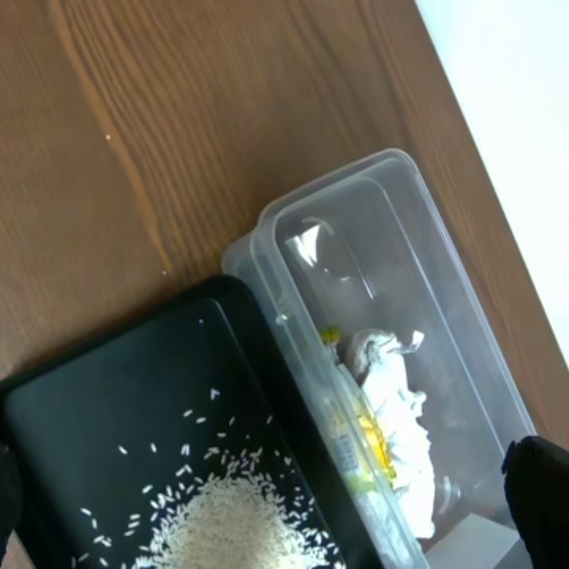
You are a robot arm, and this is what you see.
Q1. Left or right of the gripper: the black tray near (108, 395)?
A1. left

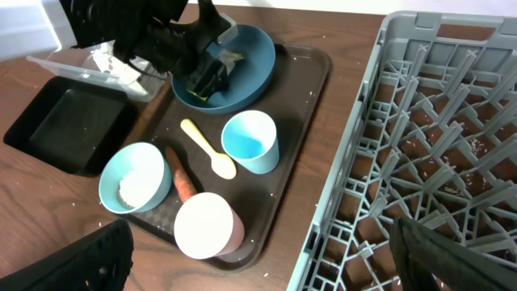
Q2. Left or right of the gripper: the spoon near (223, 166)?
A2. left

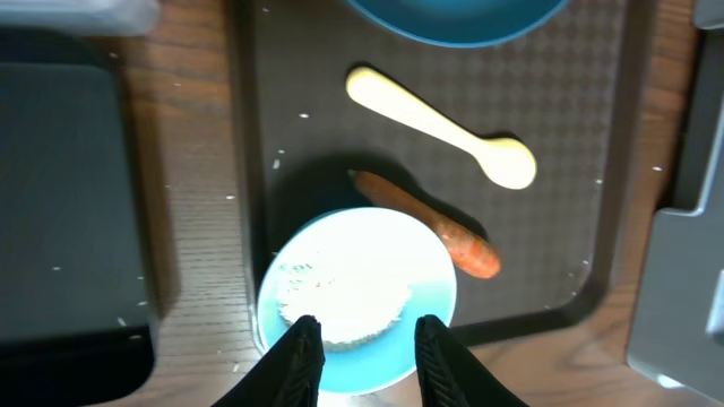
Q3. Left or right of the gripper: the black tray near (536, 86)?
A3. right

